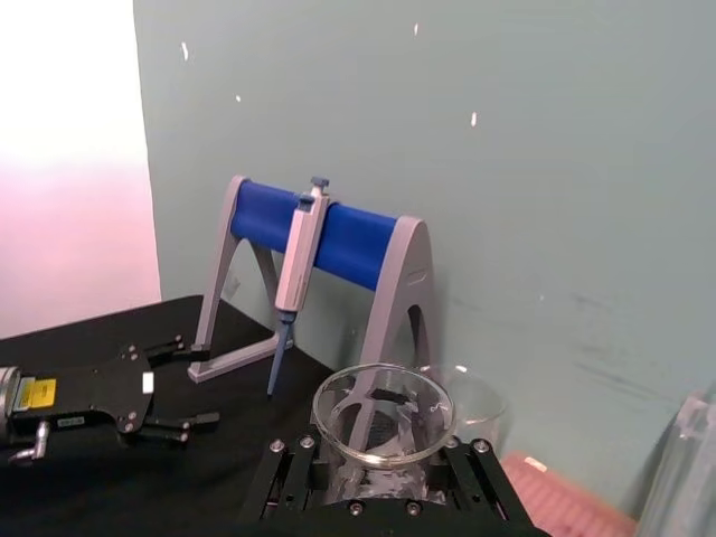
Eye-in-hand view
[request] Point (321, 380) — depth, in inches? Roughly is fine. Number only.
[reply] 24
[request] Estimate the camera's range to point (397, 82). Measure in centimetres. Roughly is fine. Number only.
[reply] 47
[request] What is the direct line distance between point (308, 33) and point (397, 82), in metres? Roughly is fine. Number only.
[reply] 0.17
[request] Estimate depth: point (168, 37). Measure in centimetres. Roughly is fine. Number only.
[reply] 82
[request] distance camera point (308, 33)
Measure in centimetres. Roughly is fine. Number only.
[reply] 55
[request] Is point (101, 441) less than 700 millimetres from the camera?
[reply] yes
